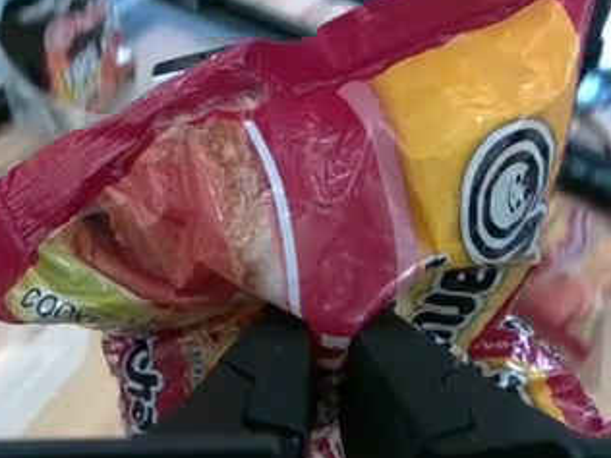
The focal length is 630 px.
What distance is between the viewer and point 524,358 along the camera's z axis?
0.134 metres

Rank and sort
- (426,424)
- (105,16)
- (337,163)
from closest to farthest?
(426,424) < (337,163) < (105,16)

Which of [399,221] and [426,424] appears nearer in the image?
[426,424]

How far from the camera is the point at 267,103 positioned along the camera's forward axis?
0.100 meters

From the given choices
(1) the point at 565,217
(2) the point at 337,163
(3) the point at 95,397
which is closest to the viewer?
(2) the point at 337,163

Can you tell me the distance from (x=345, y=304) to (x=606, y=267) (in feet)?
1.498

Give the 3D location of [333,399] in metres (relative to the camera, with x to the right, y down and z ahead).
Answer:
(0.004, 0.025, 0.094)

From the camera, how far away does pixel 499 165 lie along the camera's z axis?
0.101 meters

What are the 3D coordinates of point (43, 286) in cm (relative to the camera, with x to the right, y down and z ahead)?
(-4.2, 0.9, 9.8)

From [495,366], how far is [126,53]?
0.476m

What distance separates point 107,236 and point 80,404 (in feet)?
0.954

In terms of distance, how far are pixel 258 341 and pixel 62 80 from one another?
1.416ft

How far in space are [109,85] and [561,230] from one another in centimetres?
37.8

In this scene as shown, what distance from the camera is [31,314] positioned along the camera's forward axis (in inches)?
3.90

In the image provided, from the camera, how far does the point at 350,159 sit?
0.310 feet

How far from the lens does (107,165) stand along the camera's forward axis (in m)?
0.100

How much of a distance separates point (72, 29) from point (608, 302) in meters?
0.470

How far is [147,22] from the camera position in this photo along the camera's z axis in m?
0.633

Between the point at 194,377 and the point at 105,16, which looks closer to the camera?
the point at 194,377

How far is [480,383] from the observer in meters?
0.072

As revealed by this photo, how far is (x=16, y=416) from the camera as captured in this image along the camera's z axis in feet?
1.117

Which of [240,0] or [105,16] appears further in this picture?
[240,0]

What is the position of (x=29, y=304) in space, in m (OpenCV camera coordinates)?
(-0.045, 0.012, 0.099)
